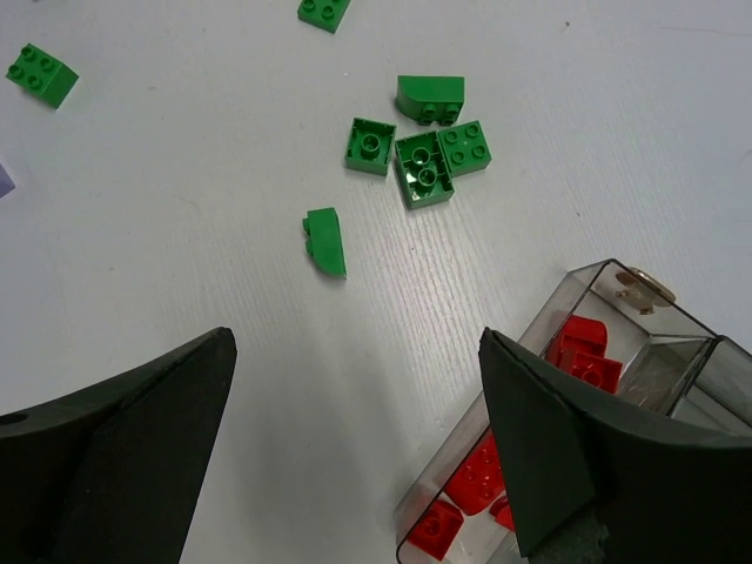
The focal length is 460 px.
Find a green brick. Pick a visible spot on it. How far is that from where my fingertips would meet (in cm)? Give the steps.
Where the fingertips would meet: pixel (356, 340), depth ~ 14.9 cm
Green brick: pixel (38, 71), depth ~ 34.0 cm
Ahead = object depth - fingertip depth = 34.0 - 14.9 = 19.1 cm
Right of the fingertips ~ -24.6 cm
Down from the fingertips ~ -17.9 cm
Total distance = sqrt(ahead**2 + right**2 + down**2) = sqrt(19.1**2 + (-24.6)**2 + (-17.9)**2) = 35.9 cm
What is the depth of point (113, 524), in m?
0.082
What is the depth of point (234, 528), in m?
0.329
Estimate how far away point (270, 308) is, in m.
0.342
